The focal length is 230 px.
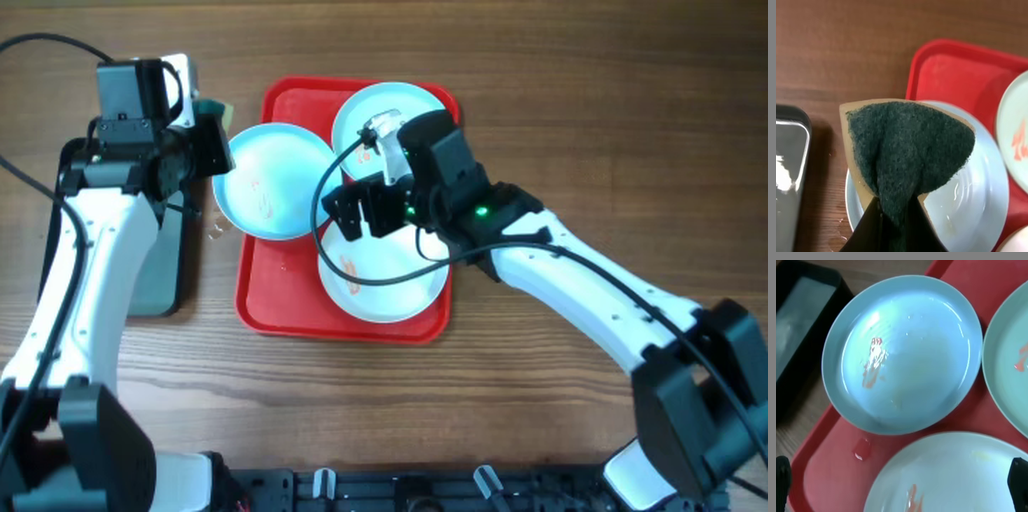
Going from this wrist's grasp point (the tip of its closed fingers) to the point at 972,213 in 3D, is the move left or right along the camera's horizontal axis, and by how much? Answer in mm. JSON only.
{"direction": "right", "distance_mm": 84}

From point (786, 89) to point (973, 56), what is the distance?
0.240 meters

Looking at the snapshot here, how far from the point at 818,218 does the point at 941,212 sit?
5.32 inches

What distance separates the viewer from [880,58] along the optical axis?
29.2cm

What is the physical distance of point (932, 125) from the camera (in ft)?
0.327

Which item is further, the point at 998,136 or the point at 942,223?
the point at 998,136

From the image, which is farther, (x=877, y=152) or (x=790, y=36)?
(x=790, y=36)

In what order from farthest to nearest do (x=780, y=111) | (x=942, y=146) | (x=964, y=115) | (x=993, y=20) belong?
(x=993, y=20), (x=964, y=115), (x=780, y=111), (x=942, y=146)

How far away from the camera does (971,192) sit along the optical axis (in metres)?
0.267

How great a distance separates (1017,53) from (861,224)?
346 millimetres

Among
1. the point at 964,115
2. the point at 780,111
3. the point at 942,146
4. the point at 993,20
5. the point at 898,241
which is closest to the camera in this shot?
the point at 898,241

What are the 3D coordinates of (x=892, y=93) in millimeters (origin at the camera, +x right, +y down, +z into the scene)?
(-12, -41, 285)

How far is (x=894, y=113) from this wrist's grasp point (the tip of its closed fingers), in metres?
0.039

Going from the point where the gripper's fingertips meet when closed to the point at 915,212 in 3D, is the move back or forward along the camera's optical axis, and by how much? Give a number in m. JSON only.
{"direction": "back", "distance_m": 0.020}

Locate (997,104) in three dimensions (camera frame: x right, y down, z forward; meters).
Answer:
(0.127, -0.028, 0.304)

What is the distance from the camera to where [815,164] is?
25.2 centimetres

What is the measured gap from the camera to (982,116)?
0.296 metres

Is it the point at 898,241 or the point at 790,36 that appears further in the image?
the point at 790,36

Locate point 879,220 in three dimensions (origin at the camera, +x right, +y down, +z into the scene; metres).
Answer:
(-0.007, 0.031, 0.075)

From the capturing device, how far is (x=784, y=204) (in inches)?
9.25

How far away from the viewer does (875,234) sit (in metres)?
0.067

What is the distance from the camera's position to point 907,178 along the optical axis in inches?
3.42

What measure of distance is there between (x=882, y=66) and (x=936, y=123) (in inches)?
8.19

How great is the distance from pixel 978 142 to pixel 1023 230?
0.108 metres

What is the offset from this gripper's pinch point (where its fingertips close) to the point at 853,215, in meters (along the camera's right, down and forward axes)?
(-0.047, 0.058, 0.137)

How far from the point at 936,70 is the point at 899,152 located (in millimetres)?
229

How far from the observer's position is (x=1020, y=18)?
1.130ft
